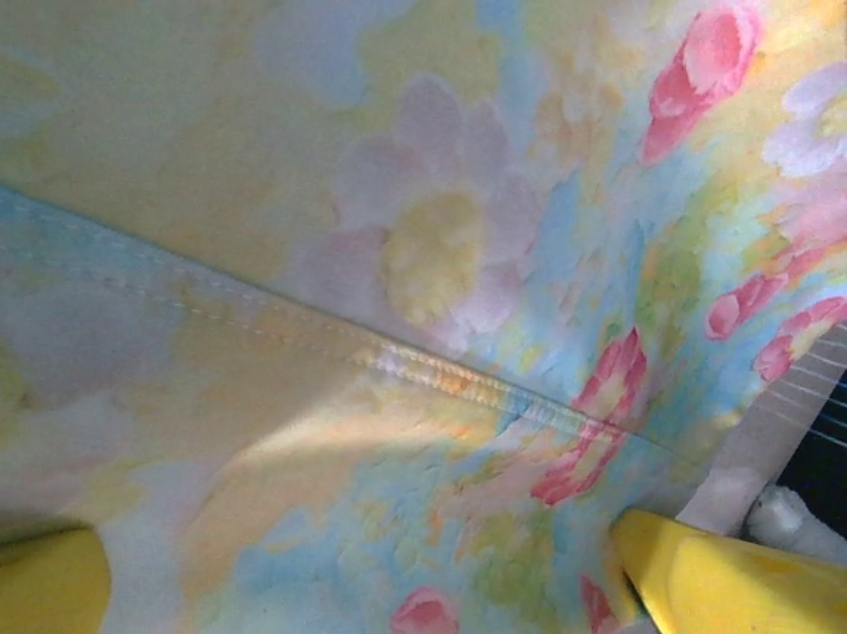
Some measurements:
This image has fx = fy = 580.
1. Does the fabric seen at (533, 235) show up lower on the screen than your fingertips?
no
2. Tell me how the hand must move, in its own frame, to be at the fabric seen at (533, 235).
1.3 inches right, 1.5 inches up, 2.2 inches forward
